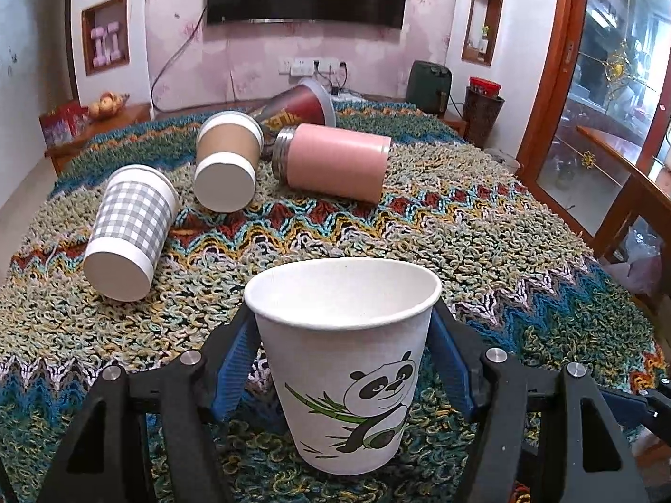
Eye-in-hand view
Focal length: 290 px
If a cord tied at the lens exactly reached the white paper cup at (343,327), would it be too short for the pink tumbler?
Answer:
yes
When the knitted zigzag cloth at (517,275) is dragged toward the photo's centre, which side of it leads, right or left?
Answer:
left
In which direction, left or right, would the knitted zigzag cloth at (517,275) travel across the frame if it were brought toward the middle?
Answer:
left
